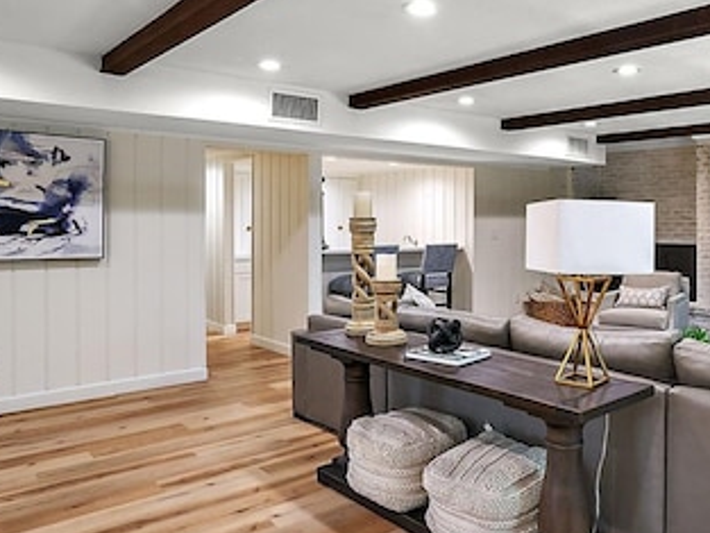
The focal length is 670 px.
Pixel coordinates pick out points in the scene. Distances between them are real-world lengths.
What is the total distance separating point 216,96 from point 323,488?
2771 mm

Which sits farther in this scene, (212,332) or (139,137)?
(212,332)

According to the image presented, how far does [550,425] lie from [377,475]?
1015 mm

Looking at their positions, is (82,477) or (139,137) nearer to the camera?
(82,477)

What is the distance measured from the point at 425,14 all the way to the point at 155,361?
3.63 meters

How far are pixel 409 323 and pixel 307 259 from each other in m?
2.90

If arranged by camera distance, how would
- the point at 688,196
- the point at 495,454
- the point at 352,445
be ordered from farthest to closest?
1. the point at 688,196
2. the point at 352,445
3. the point at 495,454

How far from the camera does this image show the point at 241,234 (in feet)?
28.4

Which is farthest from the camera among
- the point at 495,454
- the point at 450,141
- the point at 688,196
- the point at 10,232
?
the point at 688,196

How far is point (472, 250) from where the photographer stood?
8.16 meters

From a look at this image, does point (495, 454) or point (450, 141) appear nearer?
point (495, 454)

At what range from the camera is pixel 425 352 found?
10.00 ft

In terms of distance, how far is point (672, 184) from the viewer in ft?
26.0

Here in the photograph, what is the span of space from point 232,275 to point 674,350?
21.8ft

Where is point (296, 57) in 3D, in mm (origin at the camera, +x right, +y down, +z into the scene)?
(-339, -1308, 4299)

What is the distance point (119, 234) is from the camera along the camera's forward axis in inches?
216

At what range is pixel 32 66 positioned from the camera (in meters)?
4.25

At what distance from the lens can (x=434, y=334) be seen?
3.00m

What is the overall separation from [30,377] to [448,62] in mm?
3632

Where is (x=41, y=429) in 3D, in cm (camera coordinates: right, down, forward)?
(-192, 103, 473)

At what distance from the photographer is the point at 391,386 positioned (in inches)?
150

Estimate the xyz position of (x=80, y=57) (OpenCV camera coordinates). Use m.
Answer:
(-1.61, -1.27, 4.39)

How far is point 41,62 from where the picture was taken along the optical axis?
4275 mm
